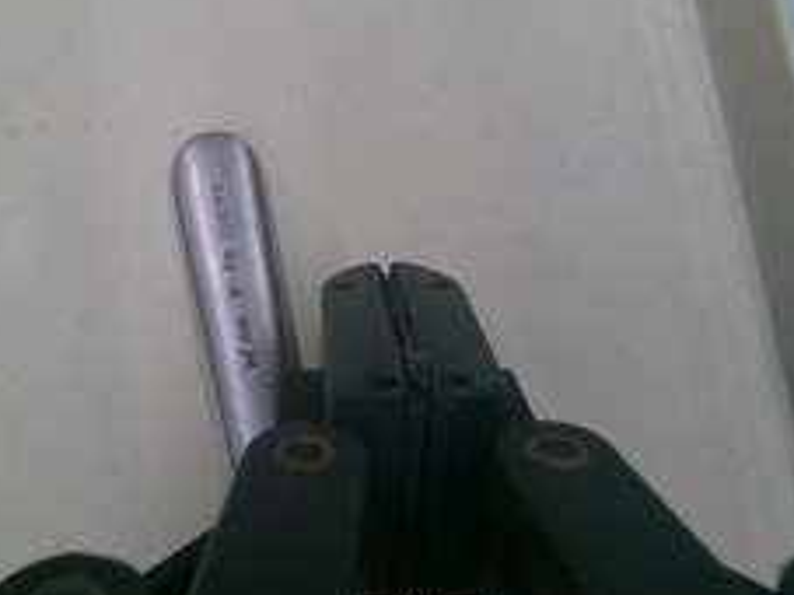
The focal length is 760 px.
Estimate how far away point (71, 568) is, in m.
0.059
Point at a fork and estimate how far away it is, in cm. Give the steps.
Pixel: (236, 288)
Endpoints: (196, 303), (283, 287)
Span in the image = sqrt((283 - 196)**2 + (303 - 287)**2) = 88 px
True span ~ 1.4 cm
Depth = focal length * true span / span in the image = 760 * 1.4 / 88 = 12.1 cm
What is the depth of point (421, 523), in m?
0.077
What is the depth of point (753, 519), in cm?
11.9
